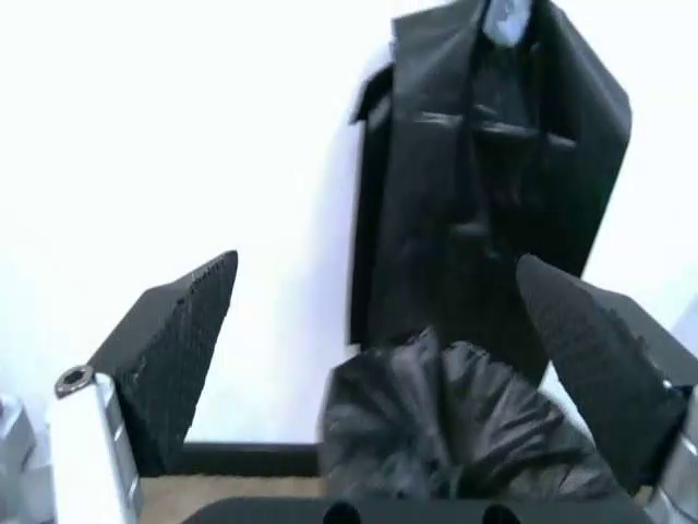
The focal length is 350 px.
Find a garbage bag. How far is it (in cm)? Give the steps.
Location: (495, 144)
Endpoints: (362, 154), (605, 205)
Size in the image = √((605 - 362)² + (205 - 154)²) = 248 px
Real size ≈ 27.9 cm
Distance from the camera = focal length × real size / size in the image = 350 × 27.9 / 248 = 39.4 cm
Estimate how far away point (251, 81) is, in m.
0.418
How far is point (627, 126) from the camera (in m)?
0.369
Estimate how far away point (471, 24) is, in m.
0.373
